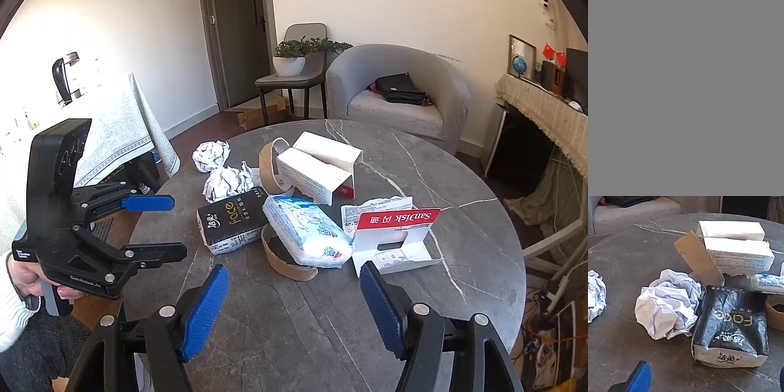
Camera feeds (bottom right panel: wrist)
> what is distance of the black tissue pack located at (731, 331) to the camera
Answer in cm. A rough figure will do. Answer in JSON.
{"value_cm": 15}
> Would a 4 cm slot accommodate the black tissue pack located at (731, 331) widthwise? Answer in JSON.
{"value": false}
